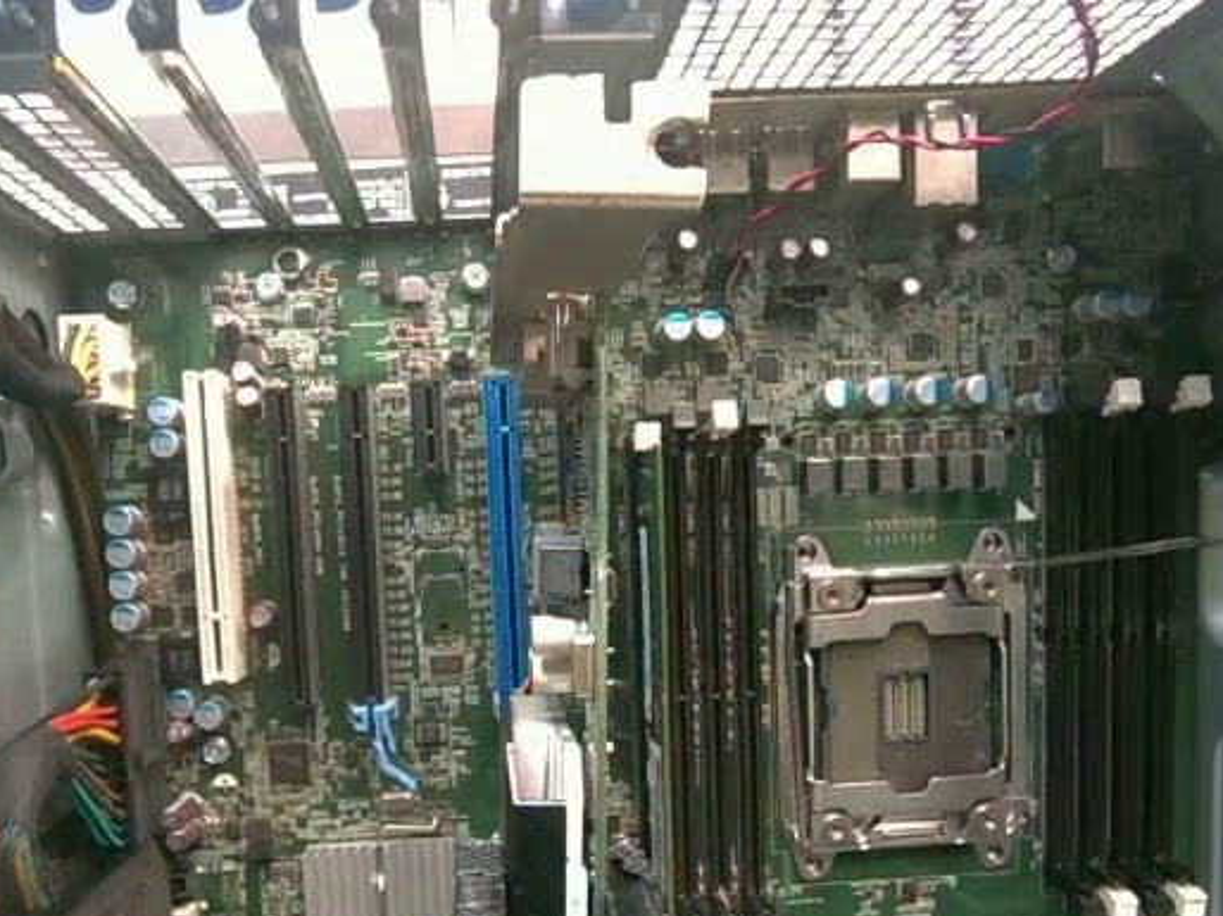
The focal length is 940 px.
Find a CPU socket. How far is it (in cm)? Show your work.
Position in the image: (902, 703)
Edge pixels: (898, 568), (908, 846)
Size in pixels = √((908 - 898)² + (846 - 568)²) = 278 px
Physical size ≈ 8.3 cm
Depth = focal length · physical size / size in pixels = 940 · 8.3 / 278 = 28.1 cm
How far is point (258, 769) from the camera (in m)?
0.274
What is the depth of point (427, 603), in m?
0.273
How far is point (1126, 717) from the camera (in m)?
0.278
